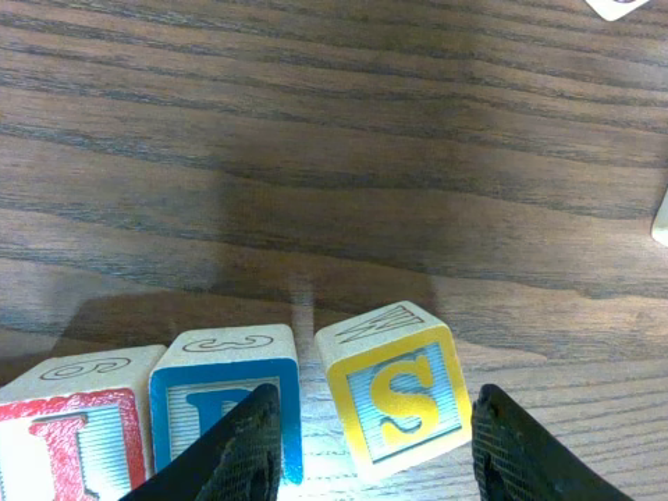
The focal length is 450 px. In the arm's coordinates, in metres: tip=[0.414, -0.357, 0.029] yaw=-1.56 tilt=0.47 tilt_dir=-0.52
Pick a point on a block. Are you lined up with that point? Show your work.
Block: pixel (388, 356)
Where the gripper would land: (363, 404)
Offset right in the picture ≈ 0.005 m
Offset up in the picture ≈ 0.010 m
Picture right, in the arm's axes = (cos(yaw), sin(yaw)) = (cos(-1.56), sin(-1.56)) = (0.011, -1.000)
Picture up, in the arm's axes = (-sin(yaw), cos(yaw)) = (1.000, 0.011)
Move = offset right · picture right + offset up · picture up = 0.005 · (0.011, -1.000) + 0.010 · (1.000, 0.011) = (0.010, -0.005) m
Goal = tip + move = (0.414, -0.357) + (0.010, -0.005) = (0.424, -0.362) m
Length of the move = √(0.010² + (-0.005)²) = 0.011 m
Lined up (within 0.02 m)? 0.011 < 0.02, so yes
